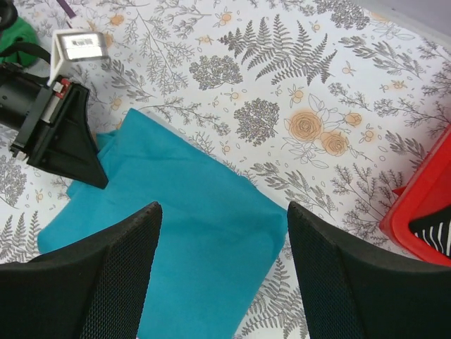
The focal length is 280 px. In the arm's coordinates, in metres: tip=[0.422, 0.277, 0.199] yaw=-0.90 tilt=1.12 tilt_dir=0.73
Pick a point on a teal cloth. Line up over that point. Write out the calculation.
Teal cloth: pixel (223, 236)
Where the gripper would land: (244, 225)
Offset right in the picture: about -0.023 m
Offset up in the picture: about -0.011 m
Picture right, in the arm's axes = (cos(yaw), sin(yaw)) = (cos(-0.90), sin(-0.90)) = (0.622, -0.783)
Picture up, in the arm's axes = (-sin(yaw), cos(yaw)) = (0.783, 0.622)
Move = offset right * picture right + offset up * picture up = -0.023 * (0.622, -0.783) + (-0.011) * (0.783, 0.622) = (-0.023, 0.011) m
Goal = tip + move = (0.422, 0.277) + (-0.023, 0.011) = (0.399, 0.288) m
Length of the move = sqrt((-0.023)^2 + 0.011^2) = 0.025 m
Lined up to begin with (within 0.02 m)? 0.025 >= 0.02, so no
